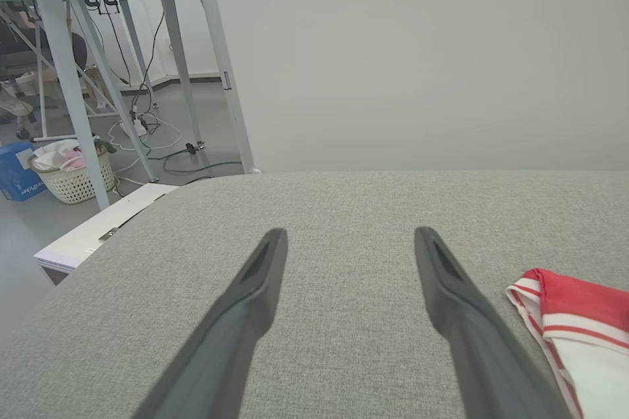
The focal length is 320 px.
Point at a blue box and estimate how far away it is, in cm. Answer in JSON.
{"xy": [21, 185], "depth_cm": 131.1}
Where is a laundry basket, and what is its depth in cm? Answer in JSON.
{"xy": [68, 183], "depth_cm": 118.4}
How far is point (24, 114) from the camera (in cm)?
208.8
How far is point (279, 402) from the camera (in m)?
0.20
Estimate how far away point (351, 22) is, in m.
0.55
